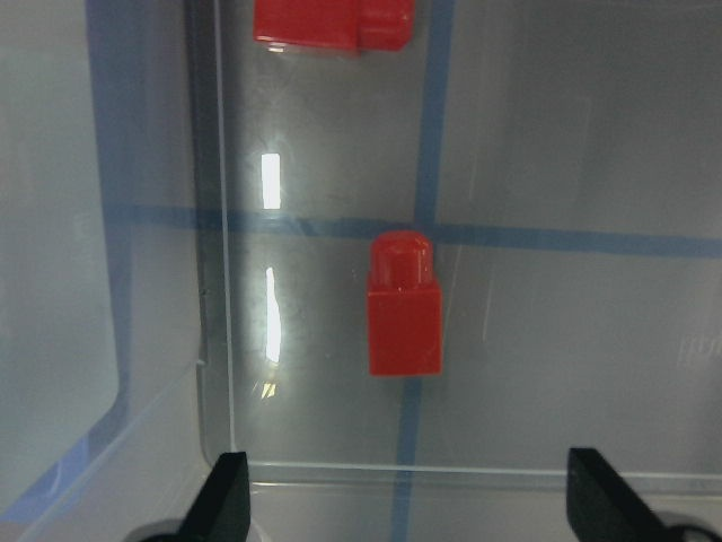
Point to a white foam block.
This image doesn't seem to have a white foam block in it.

